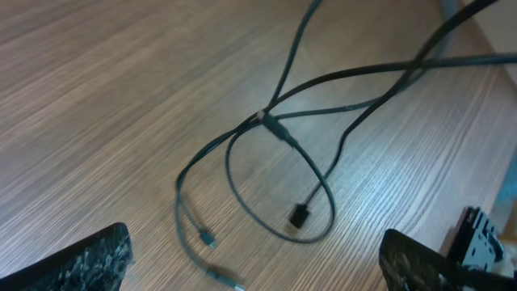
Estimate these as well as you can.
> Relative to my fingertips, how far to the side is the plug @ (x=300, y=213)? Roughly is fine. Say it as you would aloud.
fifty-eight millimetres to the right
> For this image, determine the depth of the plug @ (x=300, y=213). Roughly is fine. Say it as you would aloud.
three hundred fifty-nine millimetres
